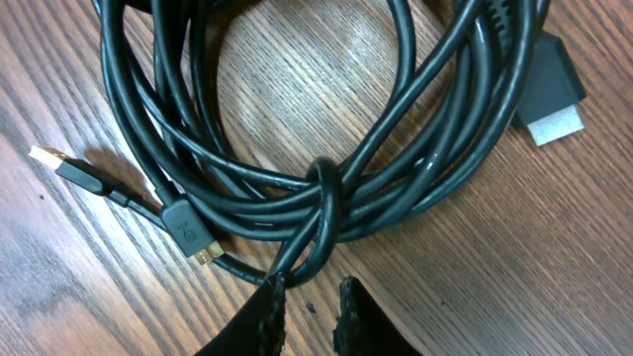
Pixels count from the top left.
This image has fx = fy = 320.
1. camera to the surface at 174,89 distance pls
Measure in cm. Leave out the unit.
11.7
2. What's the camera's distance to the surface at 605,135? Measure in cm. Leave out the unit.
10.9
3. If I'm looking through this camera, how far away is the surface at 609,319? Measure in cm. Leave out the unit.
11.4
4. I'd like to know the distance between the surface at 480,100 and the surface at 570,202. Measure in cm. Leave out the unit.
5.5
